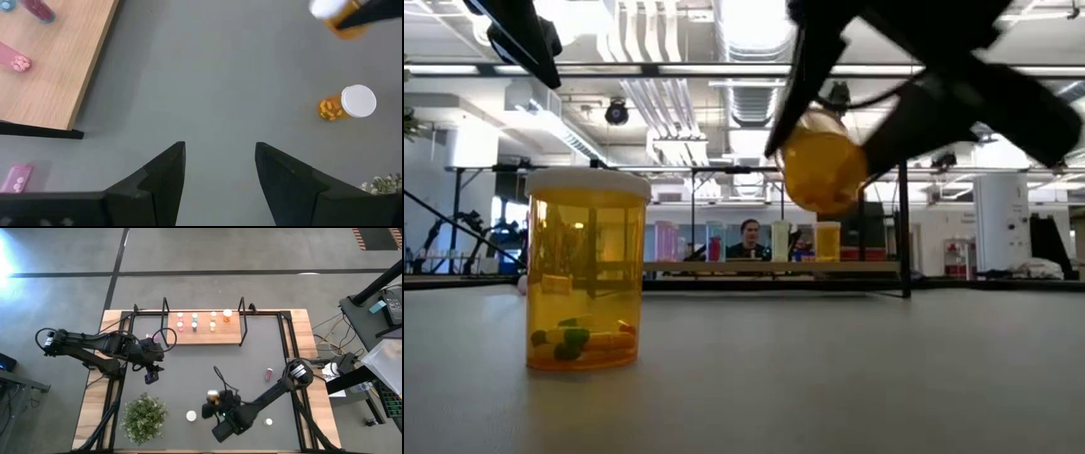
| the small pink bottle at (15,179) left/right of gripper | left |
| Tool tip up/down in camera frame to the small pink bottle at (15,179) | down |
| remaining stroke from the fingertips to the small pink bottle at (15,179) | 0.130m |
